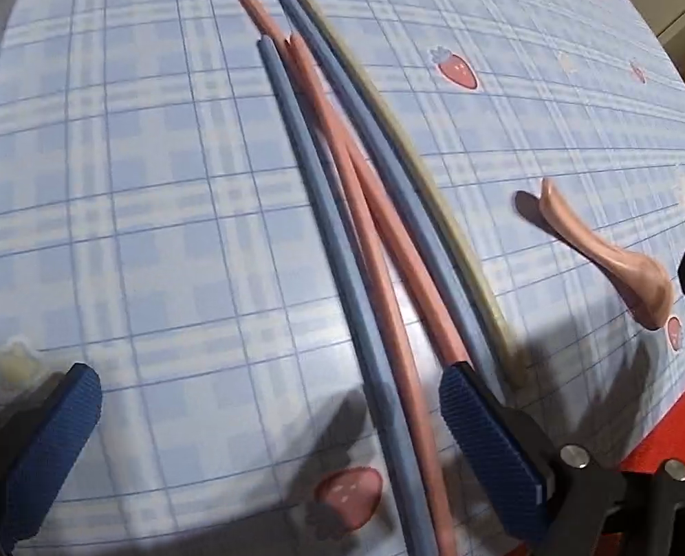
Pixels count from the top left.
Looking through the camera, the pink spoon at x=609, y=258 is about 7.9 inches away.
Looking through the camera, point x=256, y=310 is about 5.4 inches away.
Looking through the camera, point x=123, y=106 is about 5.3 inches away.
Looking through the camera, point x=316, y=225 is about 6.0 inches away.
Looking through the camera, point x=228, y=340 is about 5.1 inches away.
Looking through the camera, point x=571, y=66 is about 10.2 inches away.
